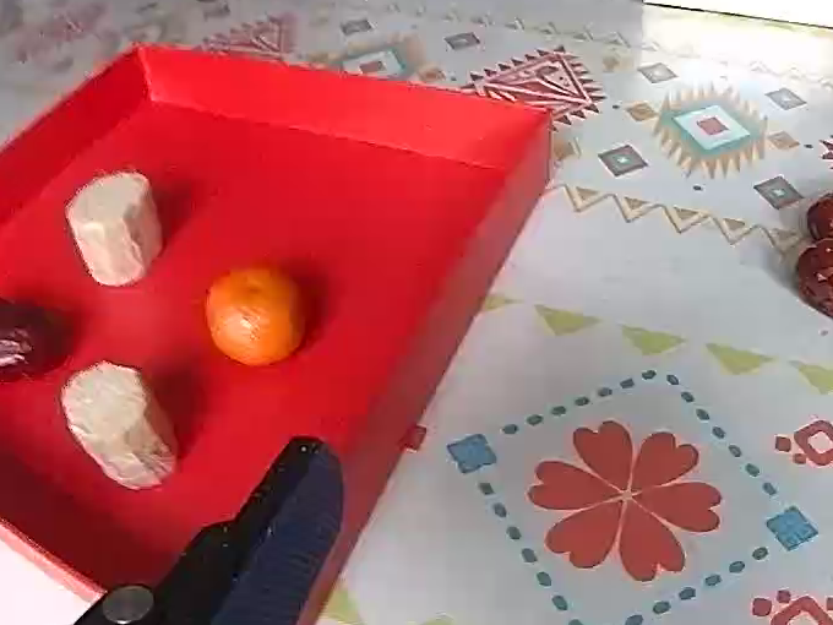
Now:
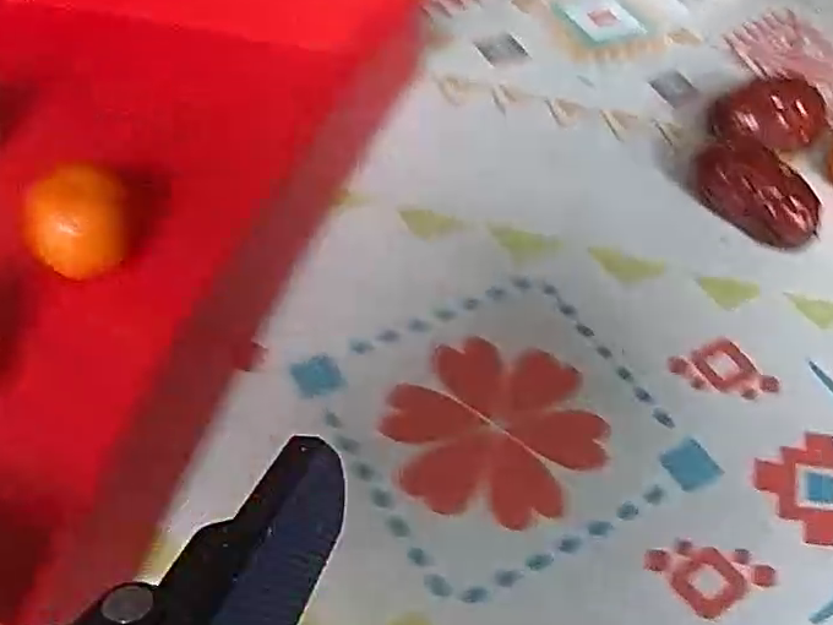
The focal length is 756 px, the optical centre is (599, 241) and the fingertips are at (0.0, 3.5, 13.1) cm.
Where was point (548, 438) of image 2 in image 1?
[670, 505]
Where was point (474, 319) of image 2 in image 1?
[608, 405]
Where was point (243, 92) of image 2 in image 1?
[392, 200]
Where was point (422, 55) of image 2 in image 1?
[552, 166]
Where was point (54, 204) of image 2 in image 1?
[234, 301]
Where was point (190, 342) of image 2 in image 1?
[360, 423]
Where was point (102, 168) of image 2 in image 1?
[272, 268]
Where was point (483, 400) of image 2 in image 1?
[616, 473]
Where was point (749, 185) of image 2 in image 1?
out of view
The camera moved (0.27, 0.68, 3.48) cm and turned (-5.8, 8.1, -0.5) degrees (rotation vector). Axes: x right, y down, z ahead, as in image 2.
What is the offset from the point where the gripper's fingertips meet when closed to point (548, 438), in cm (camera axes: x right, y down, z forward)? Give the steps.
Same point in image 1: (670, 505)
Lens distortion: too large to triangulate
Estimated depth ≈ 18.1 cm
Right of the camera = (x - centre x) × depth / focal length = (548 - 599) × 18.1 / 756 = -1.2 cm
Down from the camera = (y - centre y) × depth / focal length = (438 - 241) × 18.1 / 756 = 4.7 cm
Offset = (right, down, depth) - fingertips = (-1.2, 4.7, 18.1) - (0.0, 3.5, 13.1) = (-1.2, 1.2, 5.0) cm
Between the fingers? no
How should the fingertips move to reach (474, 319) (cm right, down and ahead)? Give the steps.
Same point in image 1: (608, 405)
Lens distortion: small
Corrected for the turn = (608, 405) rotated by (5.8, -8.1, 0.5) degrees = (500, 327)
Shift in x = 500 - 474 = 26 px
Pixels from centre = 500 - 599 = -99 px
Depth = (focal length × move right - pixels from centre × move ahead) / shift = (756 × 0.27 - (-99) × 3.48) / 26 = (204.12 - (-344.52)) / 26 = 548.64 / 26 = 21.1 cm
Right of the camera = (x - centre x) × depth / focal length = (474 - 599) × 21.1 / 756 = -3.5 cm
Down from the camera = (y - centre y) × depth / focal length = (319 - 241) × 21.1 / 756 = 2.2 cm
Offset = (right, down, depth) - fingertips = (-3.5, 2.2, 21.1) - (0.0, 3.5, 13.1) = (-3.5, -1.3, 8.0) cm
Between the fingers? no
